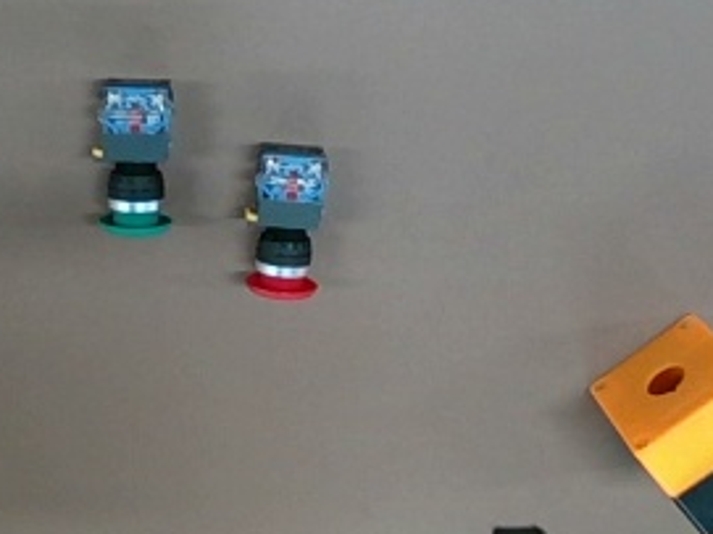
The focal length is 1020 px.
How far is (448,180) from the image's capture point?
1.811ft

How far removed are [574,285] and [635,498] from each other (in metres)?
0.143

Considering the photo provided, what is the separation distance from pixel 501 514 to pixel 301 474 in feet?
0.400

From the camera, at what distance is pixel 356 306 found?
1.879 ft

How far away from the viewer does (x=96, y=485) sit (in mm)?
594

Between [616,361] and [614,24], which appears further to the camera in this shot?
[616,361]

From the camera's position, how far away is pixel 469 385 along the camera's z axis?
595 millimetres

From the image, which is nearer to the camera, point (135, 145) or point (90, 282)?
point (135, 145)

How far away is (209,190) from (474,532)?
10.34 inches

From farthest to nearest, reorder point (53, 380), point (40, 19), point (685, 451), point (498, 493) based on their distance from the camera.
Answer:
point (498, 493) → point (53, 380) → point (685, 451) → point (40, 19)

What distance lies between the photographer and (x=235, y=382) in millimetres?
581

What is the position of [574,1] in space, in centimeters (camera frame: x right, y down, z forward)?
(11.1, -13.7, 52.5)

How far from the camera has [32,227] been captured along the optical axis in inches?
21.14

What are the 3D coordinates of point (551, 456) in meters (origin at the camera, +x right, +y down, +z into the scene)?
(0.111, 0.109, 0.616)

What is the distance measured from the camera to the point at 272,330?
572mm

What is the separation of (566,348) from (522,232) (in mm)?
75

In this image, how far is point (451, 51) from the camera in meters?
0.527

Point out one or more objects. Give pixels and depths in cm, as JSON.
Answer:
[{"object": "orange block", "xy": [698, 419], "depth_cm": 52.8}, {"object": "green button", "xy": [135, 159], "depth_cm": 50.4}, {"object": "red button", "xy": [285, 222], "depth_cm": 52.1}]
